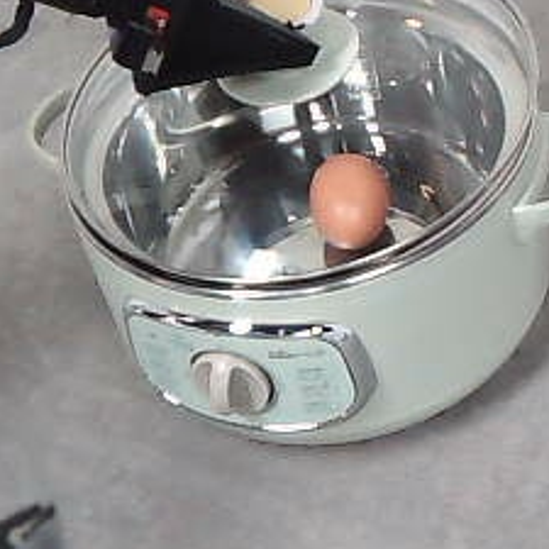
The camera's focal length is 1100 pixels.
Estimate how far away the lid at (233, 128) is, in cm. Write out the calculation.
True span ≈ 23.8 cm
Edges: (63, 161), (535, 71)
Span in pixels = √((535 − 63)² + (161 − 71)²) = 481 px
Distance = focal length × true span ÷ span in pixels = 1100 × 23.8 ÷ 481 = 54.4 cm
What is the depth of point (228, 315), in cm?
48.6
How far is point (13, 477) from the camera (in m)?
0.593
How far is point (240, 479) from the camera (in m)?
0.575
